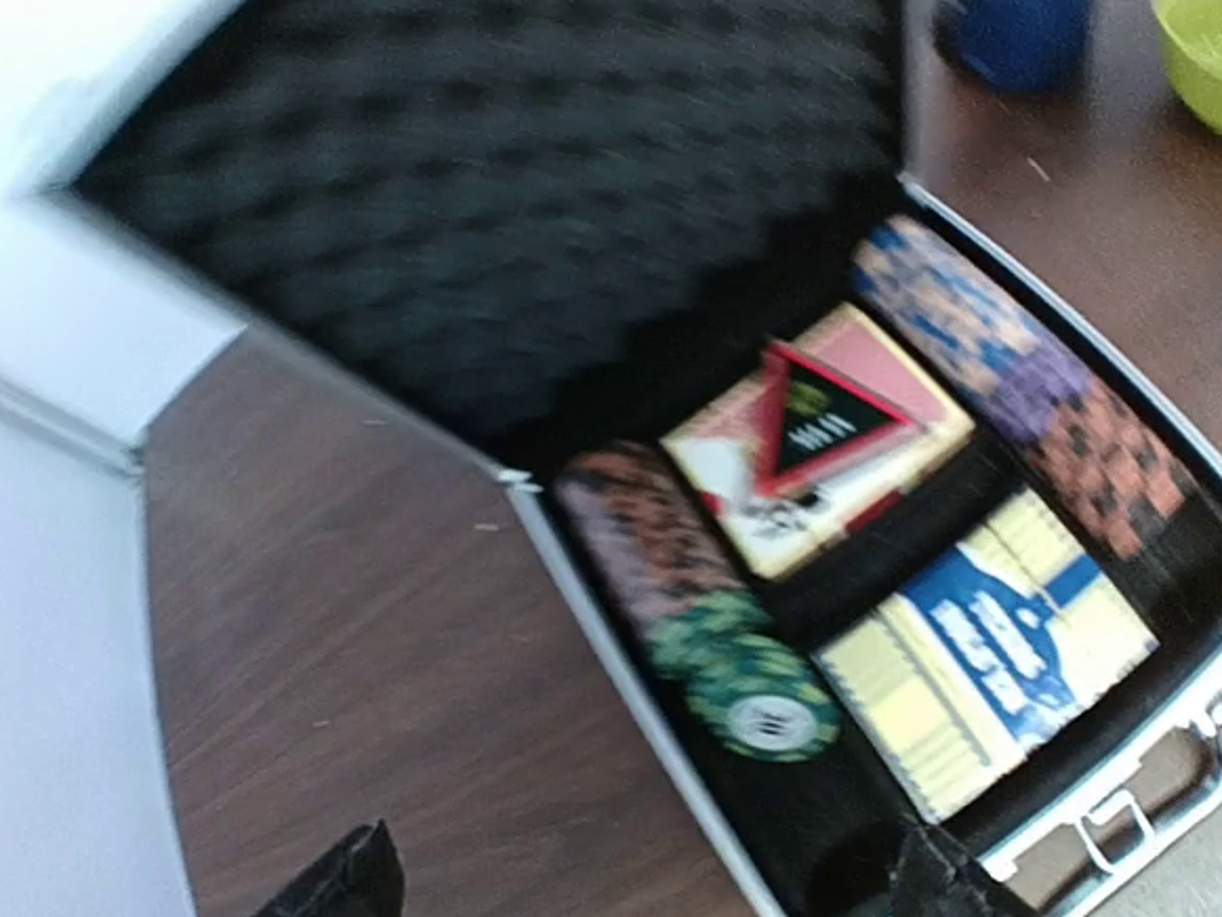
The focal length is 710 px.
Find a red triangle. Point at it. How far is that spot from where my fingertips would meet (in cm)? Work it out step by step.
Where the fingertips would meet: pixel (647, 874), depth ≈ 9.3 cm
Red triangle: pixel (781, 358), depth ≈ 25.0 cm
Ahead = object depth - fingertip depth = 25.0 - 9.3 = 15.7 cm
Right of the fingertips ≈ 5.0 cm
Down from the fingertips ≈ -10.7 cm
Straight-line distance = sqrt(ahead^2 + right^2 + down^2) = sqrt(15.7^2 + 5.0^2 + (-10.7)^2) = 19.6 cm
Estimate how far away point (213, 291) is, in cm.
13.0
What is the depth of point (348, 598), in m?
0.335
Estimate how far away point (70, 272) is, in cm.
37.7
